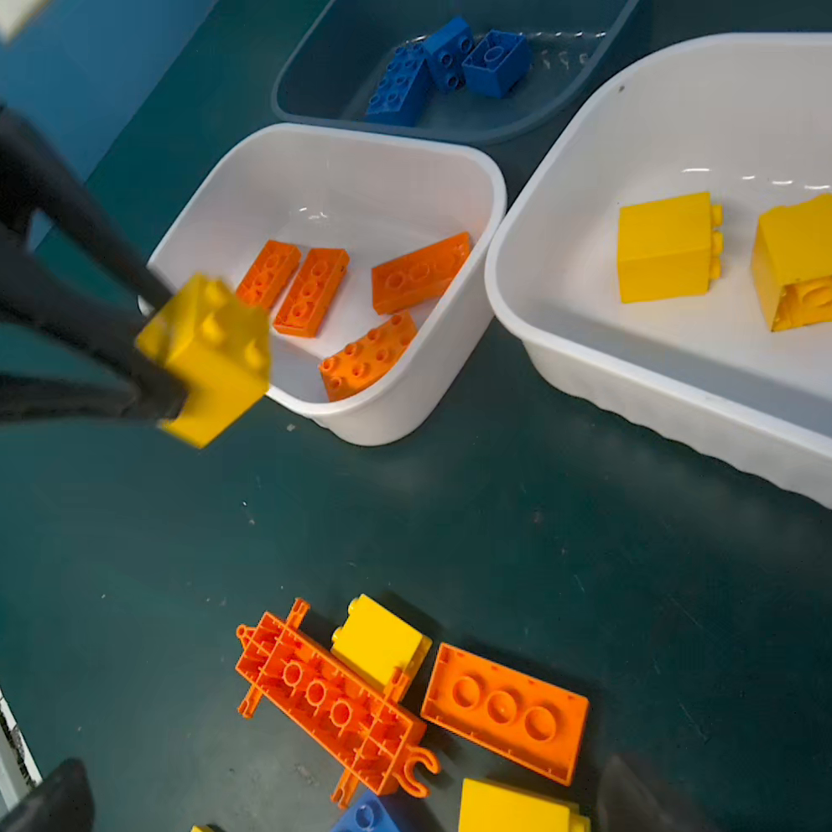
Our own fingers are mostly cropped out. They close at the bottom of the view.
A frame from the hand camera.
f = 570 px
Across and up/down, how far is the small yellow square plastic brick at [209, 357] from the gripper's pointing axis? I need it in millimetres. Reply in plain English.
The in-plane displacement from the gripper axis to the small yellow square plastic brick at [209, 357] amounts to 34 millimetres left and 40 millimetres up.

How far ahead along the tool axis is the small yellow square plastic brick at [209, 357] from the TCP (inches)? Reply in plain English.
The forward distance from the fingertips along the tool axis to the small yellow square plastic brick at [209, 357] is 4 inches.

